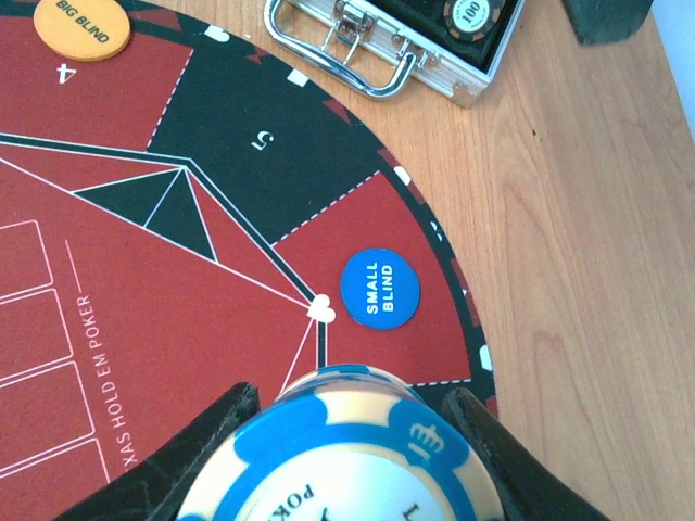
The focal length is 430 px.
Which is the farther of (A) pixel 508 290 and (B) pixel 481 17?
(B) pixel 481 17

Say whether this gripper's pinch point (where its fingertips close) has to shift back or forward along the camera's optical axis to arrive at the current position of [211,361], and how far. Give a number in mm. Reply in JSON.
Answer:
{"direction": "forward", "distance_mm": 121}

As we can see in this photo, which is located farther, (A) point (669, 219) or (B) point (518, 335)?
(A) point (669, 219)

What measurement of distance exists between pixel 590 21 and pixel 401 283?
0.523 feet

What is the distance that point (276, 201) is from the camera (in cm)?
25.1

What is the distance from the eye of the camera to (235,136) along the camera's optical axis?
25.5cm

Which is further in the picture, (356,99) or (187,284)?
(356,99)

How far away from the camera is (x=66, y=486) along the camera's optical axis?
7.31 inches

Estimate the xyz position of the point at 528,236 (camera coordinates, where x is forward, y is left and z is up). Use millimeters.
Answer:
(298, -128, 16)

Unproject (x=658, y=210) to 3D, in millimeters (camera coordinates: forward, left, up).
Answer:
(343, -254, 40)

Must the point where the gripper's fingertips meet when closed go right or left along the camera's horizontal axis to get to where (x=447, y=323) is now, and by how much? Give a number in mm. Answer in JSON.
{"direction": "right", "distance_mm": 60}

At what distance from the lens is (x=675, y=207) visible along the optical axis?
349mm

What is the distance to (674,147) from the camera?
371 mm

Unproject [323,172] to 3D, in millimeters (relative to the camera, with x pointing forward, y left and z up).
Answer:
(265, 15, 54)

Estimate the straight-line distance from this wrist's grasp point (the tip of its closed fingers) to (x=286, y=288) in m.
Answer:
0.148

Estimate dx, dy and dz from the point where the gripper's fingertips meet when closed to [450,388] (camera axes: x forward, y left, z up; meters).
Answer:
(0.152, -0.059, -0.043)

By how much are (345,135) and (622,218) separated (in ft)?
0.747

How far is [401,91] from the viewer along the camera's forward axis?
30.4cm

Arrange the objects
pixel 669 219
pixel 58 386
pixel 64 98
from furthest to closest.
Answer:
pixel 669 219 → pixel 64 98 → pixel 58 386

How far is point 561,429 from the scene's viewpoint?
263 mm

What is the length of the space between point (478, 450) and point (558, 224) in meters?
0.282

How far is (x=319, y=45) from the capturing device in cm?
29.6

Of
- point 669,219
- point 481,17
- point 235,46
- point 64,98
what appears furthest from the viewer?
point 669,219

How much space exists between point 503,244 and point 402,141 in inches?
3.89

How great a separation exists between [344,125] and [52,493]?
24.8 centimetres

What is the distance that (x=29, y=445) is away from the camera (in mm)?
186

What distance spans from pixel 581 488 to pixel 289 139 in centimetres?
27.9
